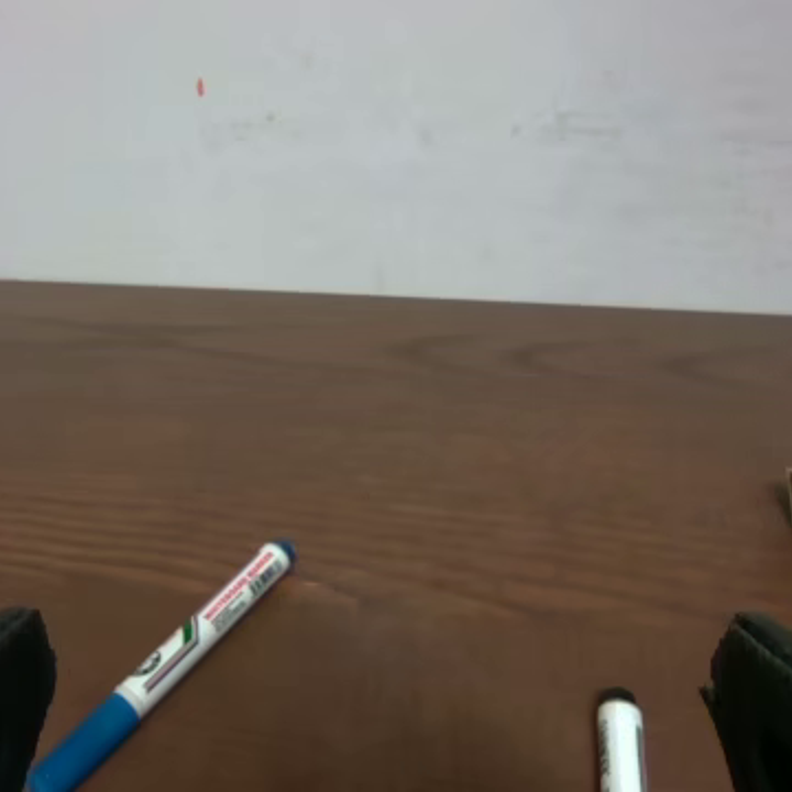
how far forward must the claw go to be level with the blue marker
4.3in

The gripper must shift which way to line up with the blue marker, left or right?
left

